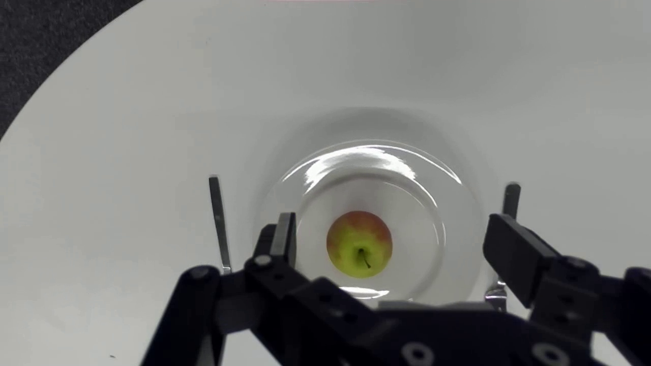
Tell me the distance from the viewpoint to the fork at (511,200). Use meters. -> Somewhere near 0.389 m.
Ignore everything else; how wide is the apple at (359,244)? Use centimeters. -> It measures about 6.4 cm.
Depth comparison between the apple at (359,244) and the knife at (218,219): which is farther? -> The more distant is the knife.
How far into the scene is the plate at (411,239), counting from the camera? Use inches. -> I'd estimate 15.7 in.
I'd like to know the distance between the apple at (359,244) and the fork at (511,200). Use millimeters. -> ~189 mm
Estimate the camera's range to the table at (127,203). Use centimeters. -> Roughly 40.8 cm.
